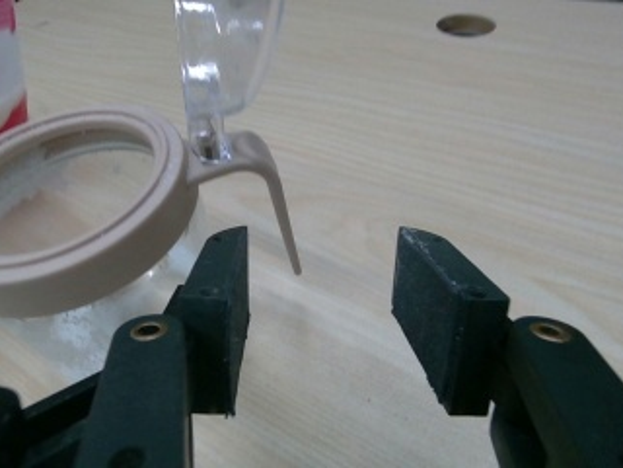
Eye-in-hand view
[request] What is the distance between the camera and the surface at (x=339, y=342)? In inches, please.
[reply] roughly 7.2 in
[request] what is distance of the surface at (x=320, y=234) to the camera
In inches, please.
[reply] roughly 8.8 in
[request] Of the two, the surface at (x=300, y=139) and the surface at (x=26, y=277), which is closest to the camera?
[reply] the surface at (x=26, y=277)
[request] please estimate depth for the surface at (x=271, y=116)
In inches, please.
[reply] roughly 12.0 in
[request] What's the depth of the surface at (x=291, y=178) in this frame? In inches, please.
[reply] roughly 10.1 in
[request] From this vantage point, how far off is the surface at (x=335, y=334)? In inches, please.
[reply] roughly 7.3 in
[request] How far apart are the surface at (x=335, y=334) and the surface at (x=271, y=116) in real space, point to point? In inches, please.
[reply] roughly 7.1 in
